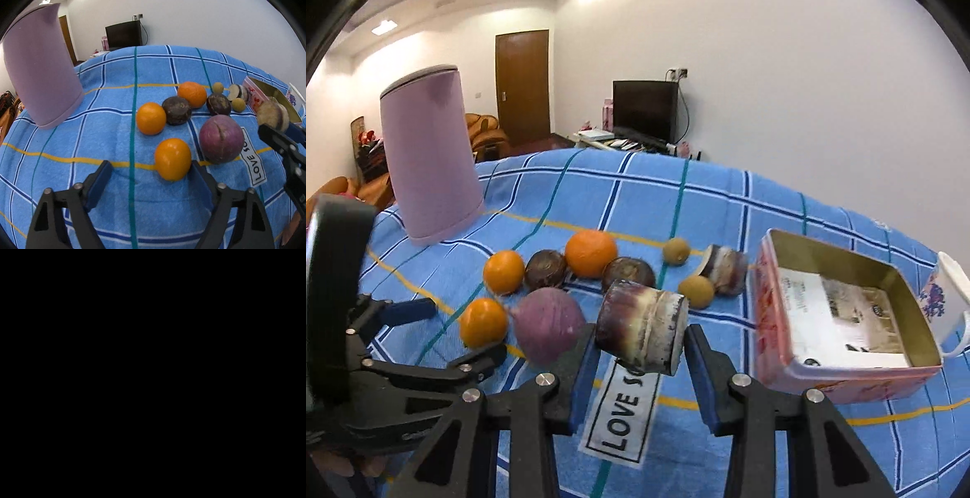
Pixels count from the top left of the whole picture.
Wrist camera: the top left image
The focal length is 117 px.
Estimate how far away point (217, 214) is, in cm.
4.4
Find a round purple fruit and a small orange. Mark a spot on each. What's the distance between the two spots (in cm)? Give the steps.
Round purple fruit: pixel (221, 139), depth: about 9.0 cm
Small orange: pixel (172, 158), depth: about 9.6 cm
Gap in the image plane: about 4.7 cm
Depth gap = 9.6 - 9.0 = 0.6 cm
Total distance = sqrt(gap in the image plane^2 + depth gap^2) = sqrt(4.7^2 + 0.6^2) = 4.7 cm
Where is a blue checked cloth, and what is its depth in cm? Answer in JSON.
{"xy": [107, 118], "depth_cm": 15.5}
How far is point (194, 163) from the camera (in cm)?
10.0
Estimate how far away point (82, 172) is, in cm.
10.9
